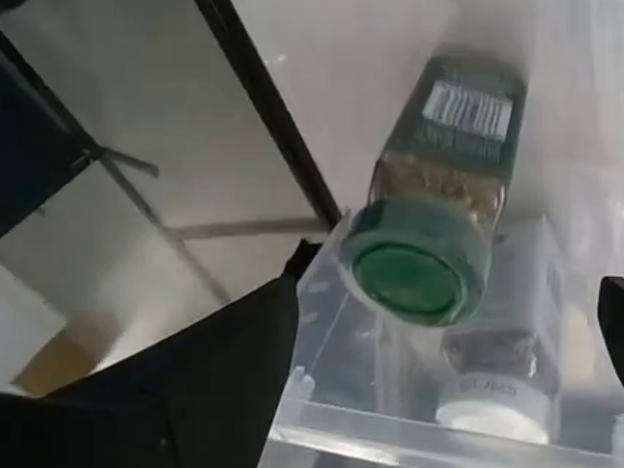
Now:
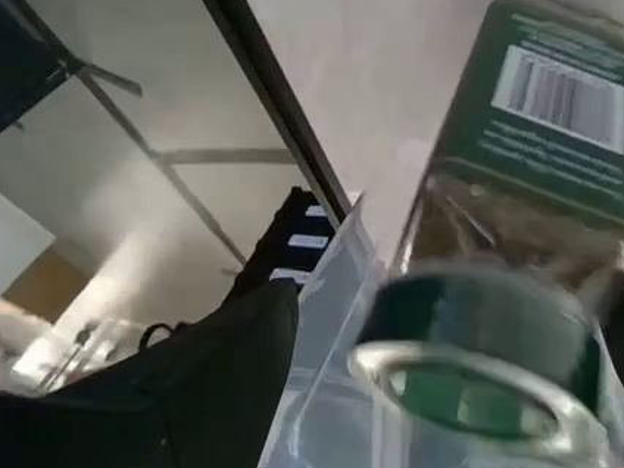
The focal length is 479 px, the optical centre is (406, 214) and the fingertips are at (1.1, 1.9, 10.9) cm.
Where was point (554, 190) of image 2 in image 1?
[457, 159]
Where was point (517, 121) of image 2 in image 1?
[437, 124]
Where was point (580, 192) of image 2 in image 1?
[473, 159]
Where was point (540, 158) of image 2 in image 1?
[450, 142]
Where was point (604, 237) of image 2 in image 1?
[491, 183]
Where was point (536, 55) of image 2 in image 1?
[453, 85]
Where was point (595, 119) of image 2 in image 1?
[487, 121]
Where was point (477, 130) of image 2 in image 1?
[412, 128]
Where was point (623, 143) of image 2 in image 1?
[505, 133]
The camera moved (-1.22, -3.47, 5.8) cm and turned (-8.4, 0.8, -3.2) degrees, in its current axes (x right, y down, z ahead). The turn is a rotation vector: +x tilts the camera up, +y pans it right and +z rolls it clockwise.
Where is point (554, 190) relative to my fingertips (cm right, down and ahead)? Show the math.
Same point in image 1: (457, 159)
Lens distortion: small
Without the rotation = (457, 159) rotated by (8.4, -0.8, 3.2) degrees = (457, 89)
Disparity in y = 89 - 190 = -101 px
Pixels from centre = 89 - 214 = -125 px
Depth = (focal length * move down - pixels from centre * move ahead) / disparity = (479 * (-3.47) - (-125) * 5.8) / (-101) = (-1662.13 - (-725)) / (-101) = -937.13 / (-101) = 9.3 cm
Right of the camera = (x - centre x) * depth / focal length = (554 - 406) * 9.3 / 479 = 2.9 cm
Down from the camera = (y - centre y) * depth / focal length = (190 - 214) * 9.3 / 479 = -0.5 cm
From the fingertips = (right, down, depth) - fingertips = (2.9, -0.5, 9.3) - (1.1, 1.9, 10.9) = (1.8, -2.4, -1.6) cm
Would closing now pinch that exact spot? no
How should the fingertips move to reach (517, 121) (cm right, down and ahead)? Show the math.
Same point in image 1: (437, 124)
Lens distortion: small
Without the rotation = (437, 124) rotated by (8.4, -0.8, 3.2) degrees = (439, 51)
Disparity in x = 439 - 517 = -78 px
Pixels from centre = 439 - 406 = 33 px
Depth = (focal length * move right - pixels from centre * move ahead) / disparity = (479 * (-1.22) - 33 * 5.8) / (-78) = (-584.38 - 191.4) / (-78) = -775.78 / (-78) = 9.9 cm
Right of the camera = (x - centre x) * depth / focal length = (517 - 406) * 9.9 / 479 = 2.3 cm
Down from the camera = (y - centre y) * depth / focal length = (121 - 214) * 9.9 / 479 = -1.9 cm
From the fingertips = (right, down, depth) - fingertips = (2.3, -1.9, 9.9) - (1.1, 1.9, 10.9) = (1.2, -3.8, -1.0) cm
Would closing now pinch that exact spot? no
